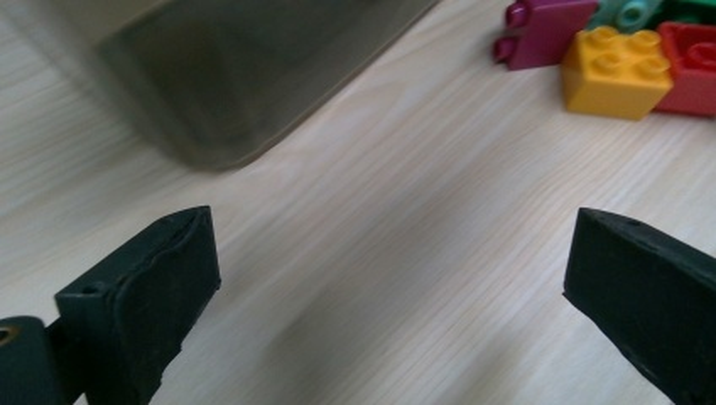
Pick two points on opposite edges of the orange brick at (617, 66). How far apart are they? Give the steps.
Actual size ≈ 3.4 cm
Edges: (611, 117), (621, 35)
Size in the image = √((621 − 611)² + (117 − 35)²) = 83 px
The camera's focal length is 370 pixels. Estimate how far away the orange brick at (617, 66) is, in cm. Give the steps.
Distance = focal length × actual size / size in the image = 370 × 3.4 / 83 = 15.2 cm
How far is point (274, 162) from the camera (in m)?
0.151
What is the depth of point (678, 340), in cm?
6.3
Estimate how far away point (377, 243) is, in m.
0.133
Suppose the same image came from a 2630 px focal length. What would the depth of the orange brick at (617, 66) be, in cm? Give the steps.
Distance = focal length × actual size / size in the image = 2630 × 3.4 / 83 = 107.7 cm
